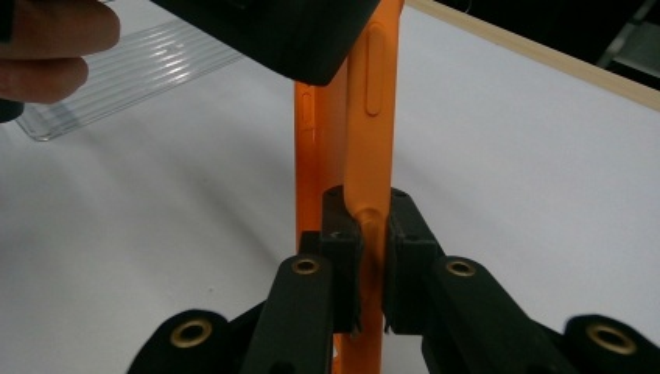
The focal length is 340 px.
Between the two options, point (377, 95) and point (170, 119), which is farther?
point (170, 119)

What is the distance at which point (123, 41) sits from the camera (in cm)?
30.5

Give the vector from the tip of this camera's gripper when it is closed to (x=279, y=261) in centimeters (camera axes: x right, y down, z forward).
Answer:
(-3.6, 3.4, 7.1)

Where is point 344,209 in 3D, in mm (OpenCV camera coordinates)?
(4, 6, 86)

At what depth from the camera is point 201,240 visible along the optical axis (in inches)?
7.39

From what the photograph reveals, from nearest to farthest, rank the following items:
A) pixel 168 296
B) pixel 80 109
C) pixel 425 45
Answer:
pixel 168 296 → pixel 80 109 → pixel 425 45

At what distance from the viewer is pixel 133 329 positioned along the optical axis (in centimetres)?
15.6

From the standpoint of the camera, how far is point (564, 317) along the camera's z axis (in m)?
0.174

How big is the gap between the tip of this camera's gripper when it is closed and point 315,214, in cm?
3.4

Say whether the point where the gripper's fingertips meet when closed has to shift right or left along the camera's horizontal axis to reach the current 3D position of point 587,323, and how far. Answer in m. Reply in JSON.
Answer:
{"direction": "right", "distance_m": 0.034}

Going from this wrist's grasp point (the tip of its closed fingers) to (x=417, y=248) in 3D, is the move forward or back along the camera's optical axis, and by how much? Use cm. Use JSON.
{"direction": "back", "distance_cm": 4.1}

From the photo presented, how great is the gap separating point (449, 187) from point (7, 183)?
0.904 ft

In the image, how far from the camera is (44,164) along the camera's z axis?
0.701 ft

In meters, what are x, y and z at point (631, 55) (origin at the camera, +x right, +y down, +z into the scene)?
(1.120, -0.488, 1.252)

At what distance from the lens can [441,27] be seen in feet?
1.230

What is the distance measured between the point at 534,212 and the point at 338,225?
189 mm

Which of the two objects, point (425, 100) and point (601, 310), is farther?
point (425, 100)

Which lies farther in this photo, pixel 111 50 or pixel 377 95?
pixel 111 50

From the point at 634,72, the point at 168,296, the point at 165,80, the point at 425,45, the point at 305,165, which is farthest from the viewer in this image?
the point at 634,72

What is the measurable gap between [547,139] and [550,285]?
132mm

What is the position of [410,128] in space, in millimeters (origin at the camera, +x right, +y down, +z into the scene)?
(62, -45, 260)

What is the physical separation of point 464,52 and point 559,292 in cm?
25.3

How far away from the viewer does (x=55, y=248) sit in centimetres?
17.9

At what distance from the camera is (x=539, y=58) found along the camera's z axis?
39.4 centimetres

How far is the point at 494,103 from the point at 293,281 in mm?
284

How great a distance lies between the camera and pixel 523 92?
0.304 metres
